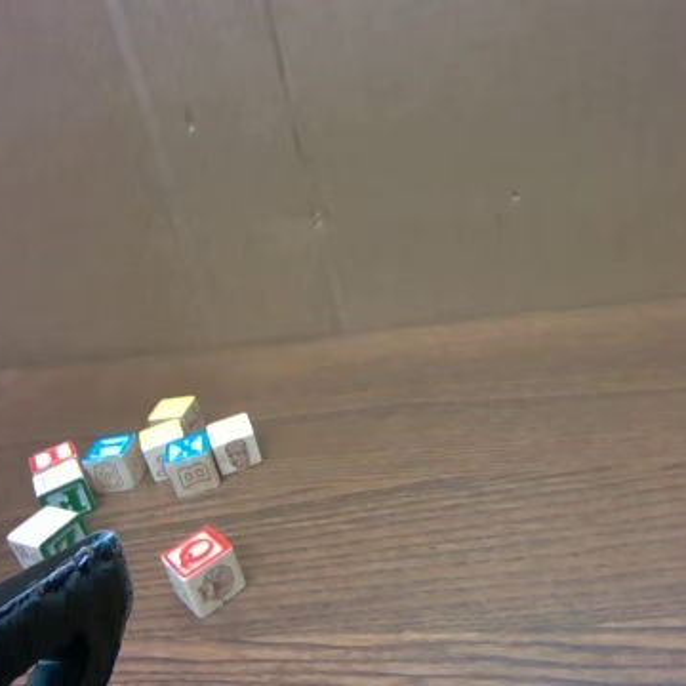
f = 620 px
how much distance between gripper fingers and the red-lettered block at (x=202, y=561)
28.0cm
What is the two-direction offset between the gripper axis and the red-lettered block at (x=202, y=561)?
12.0cm to the left, 17.6cm down
